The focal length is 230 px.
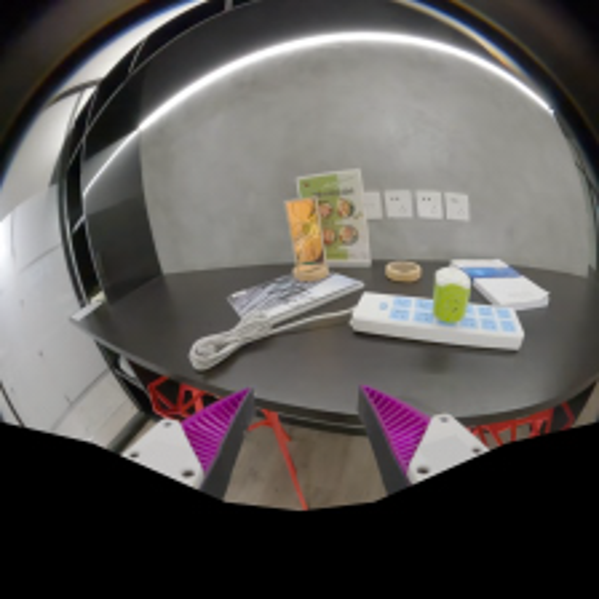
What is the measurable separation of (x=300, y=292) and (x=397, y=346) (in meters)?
0.282

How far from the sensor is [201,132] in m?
0.790

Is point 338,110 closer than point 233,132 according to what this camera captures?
Yes

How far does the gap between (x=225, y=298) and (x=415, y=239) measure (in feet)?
2.153

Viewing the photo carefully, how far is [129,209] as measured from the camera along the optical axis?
1.027m

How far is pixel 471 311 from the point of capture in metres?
0.339

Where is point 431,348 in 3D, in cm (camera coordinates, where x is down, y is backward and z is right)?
(8.1, -33.0, 21.4)

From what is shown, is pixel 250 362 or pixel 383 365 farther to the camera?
pixel 250 362

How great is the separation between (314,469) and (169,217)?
60.77 inches

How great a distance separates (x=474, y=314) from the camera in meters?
0.330

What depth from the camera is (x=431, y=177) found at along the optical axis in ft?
2.012

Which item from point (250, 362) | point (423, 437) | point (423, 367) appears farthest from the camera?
point (250, 362)

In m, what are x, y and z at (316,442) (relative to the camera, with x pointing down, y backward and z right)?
(0.828, -1.164, 0.098)

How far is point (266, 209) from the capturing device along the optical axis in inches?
33.95

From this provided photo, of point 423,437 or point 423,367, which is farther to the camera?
point 423,367

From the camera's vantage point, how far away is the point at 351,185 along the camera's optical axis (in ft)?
2.057

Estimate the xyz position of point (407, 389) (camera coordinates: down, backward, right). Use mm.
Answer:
(120, -272, 144)

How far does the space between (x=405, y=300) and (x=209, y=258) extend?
924mm

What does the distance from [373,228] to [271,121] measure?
1.857 feet

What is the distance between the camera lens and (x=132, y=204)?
3.407 feet

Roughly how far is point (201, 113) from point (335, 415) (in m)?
1.221

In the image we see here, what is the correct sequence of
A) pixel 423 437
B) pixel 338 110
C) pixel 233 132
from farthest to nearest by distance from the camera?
1. pixel 233 132
2. pixel 338 110
3. pixel 423 437

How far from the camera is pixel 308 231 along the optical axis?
0.632 metres
